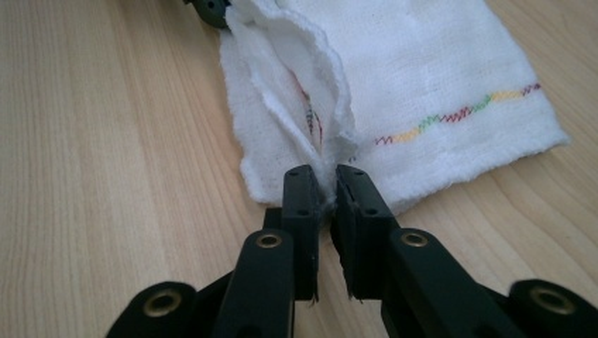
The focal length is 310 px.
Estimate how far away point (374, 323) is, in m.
0.112
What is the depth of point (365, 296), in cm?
7.8
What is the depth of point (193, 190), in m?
0.134
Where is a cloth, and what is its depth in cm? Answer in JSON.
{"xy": [387, 88], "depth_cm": 12.0}
